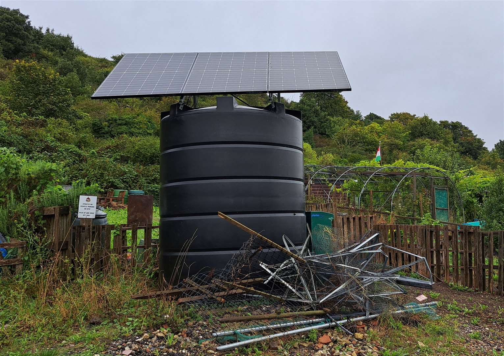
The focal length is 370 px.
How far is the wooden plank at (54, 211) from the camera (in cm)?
489.1
